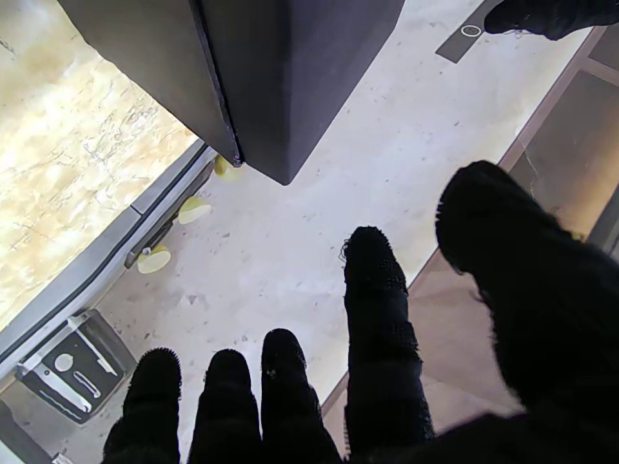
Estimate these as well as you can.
I wonder if the surface at column 394, row 416 is further away from the camera than the surface at column 461, row 106. no
What's the depth to the surface at column 122, row 247? Measure in metres. 0.457 m
From where the camera stands, is the surface at column 525, row 46 or the surface at column 173, row 52 closer? the surface at column 173, row 52
What's the range from the camera to the surface at column 39, row 421? Measure in metres. 0.406 m
How long would a straight line from the surface at column 122, row 247 to the surface at column 461, row 106 be? Measure in metres. 0.489 m
In this picture, how far from the camera is the surface at column 507, row 72? Measure in metres. 0.492 m
what's the real distance the surface at column 507, row 72 to the surface at column 39, row 421
Measure in metres. 0.745 m
